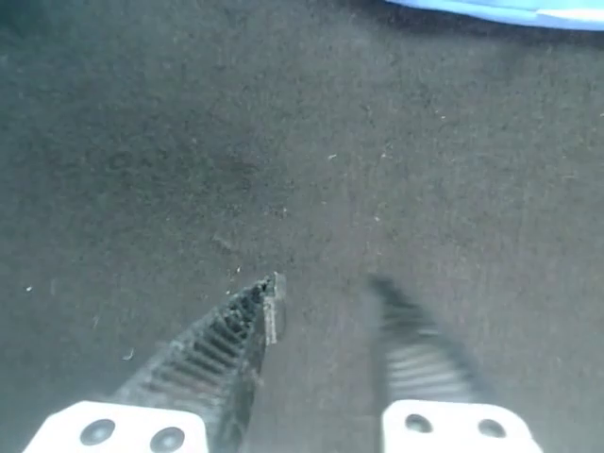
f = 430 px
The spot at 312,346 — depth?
18.6 centimetres or so.

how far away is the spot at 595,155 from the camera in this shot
The camera is 18.2 centimetres from the spot at 595,155.

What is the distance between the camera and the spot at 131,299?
That's 17.5 centimetres.

